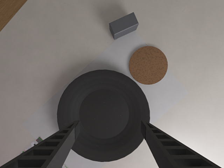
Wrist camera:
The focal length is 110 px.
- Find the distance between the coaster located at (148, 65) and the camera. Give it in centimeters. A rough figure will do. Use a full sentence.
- The coaster located at (148, 65) appears at a camera distance of 29 centimeters.
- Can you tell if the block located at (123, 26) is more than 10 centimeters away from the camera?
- yes
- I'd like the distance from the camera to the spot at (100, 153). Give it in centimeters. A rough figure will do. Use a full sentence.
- Looking through the camera, the spot at (100, 153) is about 29 centimeters away.
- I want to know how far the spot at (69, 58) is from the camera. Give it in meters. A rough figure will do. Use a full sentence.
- The distance from the camera to the spot at (69, 58) is 0.30 meters.
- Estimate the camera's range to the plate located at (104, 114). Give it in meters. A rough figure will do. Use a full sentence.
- Looking through the camera, the plate located at (104, 114) is about 0.30 meters away.
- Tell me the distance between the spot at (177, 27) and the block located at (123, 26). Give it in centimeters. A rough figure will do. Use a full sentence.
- The real-world distance between the spot at (177, 27) and the block located at (123, 26) is approximately 15 centimeters.
